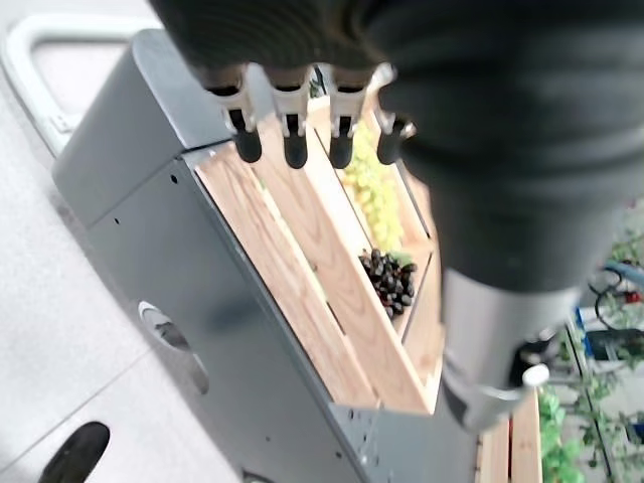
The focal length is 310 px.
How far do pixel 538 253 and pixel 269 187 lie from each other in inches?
9.84

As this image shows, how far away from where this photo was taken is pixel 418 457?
529 millimetres

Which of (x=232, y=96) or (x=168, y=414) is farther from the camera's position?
(x=168, y=414)

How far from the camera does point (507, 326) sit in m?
0.069

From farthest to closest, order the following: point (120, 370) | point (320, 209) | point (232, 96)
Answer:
point (120, 370) → point (320, 209) → point (232, 96)

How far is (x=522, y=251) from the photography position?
61 millimetres

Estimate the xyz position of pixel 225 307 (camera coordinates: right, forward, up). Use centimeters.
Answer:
(-12.6, 38.4, -5.7)

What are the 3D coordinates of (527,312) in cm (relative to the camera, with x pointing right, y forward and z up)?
(4.2, 6.7, -1.1)

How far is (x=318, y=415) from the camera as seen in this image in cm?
39.8

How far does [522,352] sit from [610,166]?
0.041 meters

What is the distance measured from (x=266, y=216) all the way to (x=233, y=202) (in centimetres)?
3.8

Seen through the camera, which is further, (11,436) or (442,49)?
(11,436)

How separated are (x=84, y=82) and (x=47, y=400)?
2.114ft

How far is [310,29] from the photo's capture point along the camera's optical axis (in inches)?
2.85

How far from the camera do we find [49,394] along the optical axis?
1.746ft

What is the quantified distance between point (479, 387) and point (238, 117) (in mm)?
140

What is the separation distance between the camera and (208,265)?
36.2 cm

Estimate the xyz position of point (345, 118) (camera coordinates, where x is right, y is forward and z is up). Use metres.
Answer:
(0.008, 0.151, 0.068)

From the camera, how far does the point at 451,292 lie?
76 millimetres

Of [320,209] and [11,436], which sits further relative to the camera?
[11,436]

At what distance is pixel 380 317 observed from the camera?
0.966 feet

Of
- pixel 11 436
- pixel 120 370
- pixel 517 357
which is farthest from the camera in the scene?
pixel 120 370
